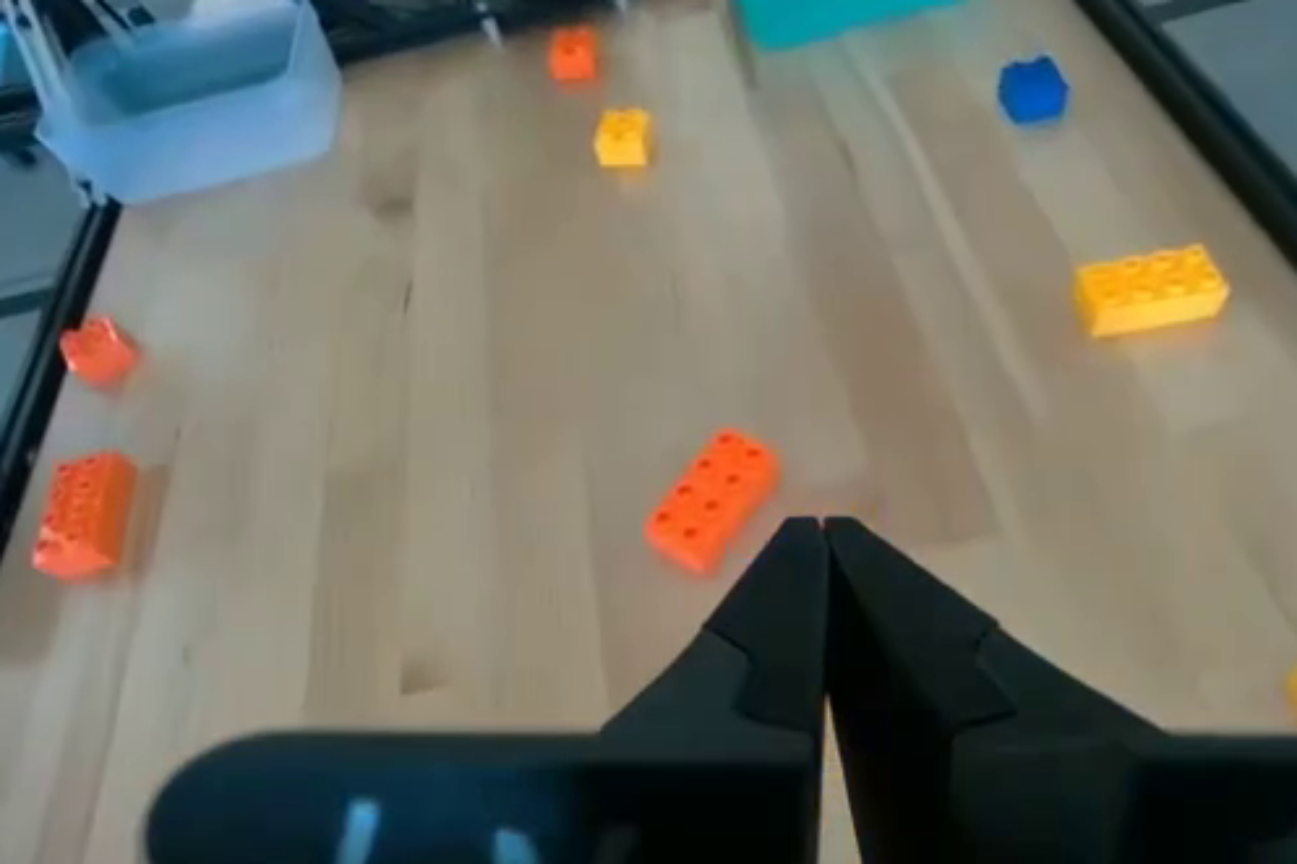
(1) Is the yellow block seen at <1162, 288> narrow enough for a 80mm grip?
Solution: Yes
(2) The direction from the yellow block seen at <1162, 288> to the small blue block seen at <1029, 79> in the image: down or up?
Solution: Up
